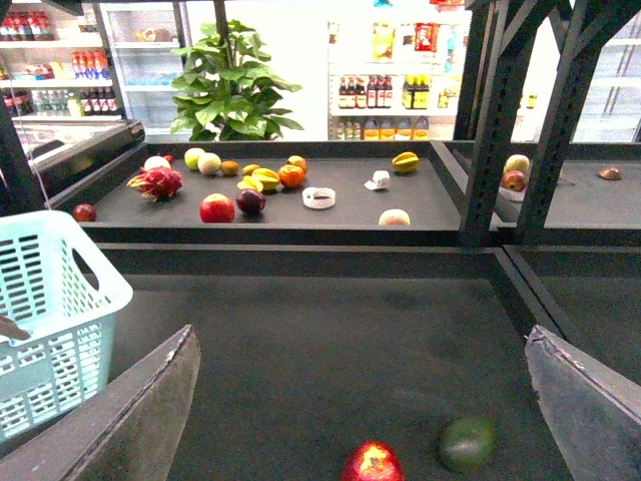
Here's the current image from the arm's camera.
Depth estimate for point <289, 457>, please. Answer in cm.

53.4 cm

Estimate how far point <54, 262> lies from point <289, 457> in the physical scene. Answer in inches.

20.0 in

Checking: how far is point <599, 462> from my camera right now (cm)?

7.5 cm

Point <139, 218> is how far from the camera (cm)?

112.8 cm

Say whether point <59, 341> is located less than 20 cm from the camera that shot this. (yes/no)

no

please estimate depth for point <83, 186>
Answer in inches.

46.3 in

